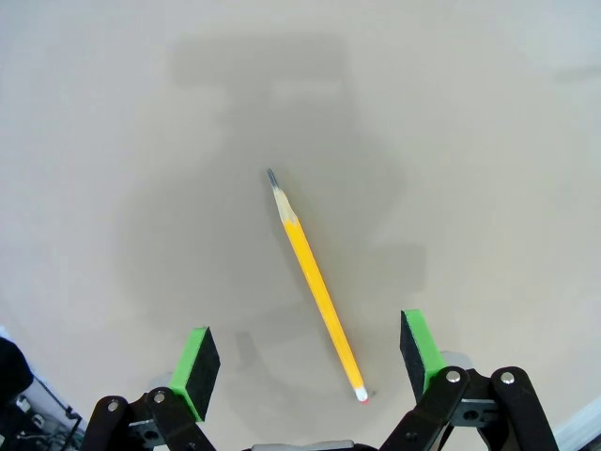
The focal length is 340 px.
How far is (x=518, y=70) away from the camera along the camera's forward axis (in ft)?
0.467

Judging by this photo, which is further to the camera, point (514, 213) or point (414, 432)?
point (514, 213)

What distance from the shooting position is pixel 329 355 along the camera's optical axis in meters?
0.199

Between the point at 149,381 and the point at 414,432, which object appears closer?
the point at 414,432

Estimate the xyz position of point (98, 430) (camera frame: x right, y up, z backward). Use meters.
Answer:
(-0.060, -0.059, -0.076)

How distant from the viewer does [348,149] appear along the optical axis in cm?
15.7

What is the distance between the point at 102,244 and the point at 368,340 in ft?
0.542

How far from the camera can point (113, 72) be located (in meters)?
0.138

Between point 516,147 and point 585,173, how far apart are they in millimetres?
66

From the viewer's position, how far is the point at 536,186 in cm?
16.5

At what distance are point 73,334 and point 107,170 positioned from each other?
12.4cm

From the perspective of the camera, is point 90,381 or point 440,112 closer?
point 440,112

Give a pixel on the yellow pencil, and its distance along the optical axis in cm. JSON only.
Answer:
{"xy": [315, 282], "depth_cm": 17.2}

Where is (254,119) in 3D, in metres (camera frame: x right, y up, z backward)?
(-0.022, 0.052, -0.150)

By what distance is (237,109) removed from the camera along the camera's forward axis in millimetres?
148

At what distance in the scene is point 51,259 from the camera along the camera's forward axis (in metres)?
0.172

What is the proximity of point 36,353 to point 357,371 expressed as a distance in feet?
0.807

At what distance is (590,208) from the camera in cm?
17.1
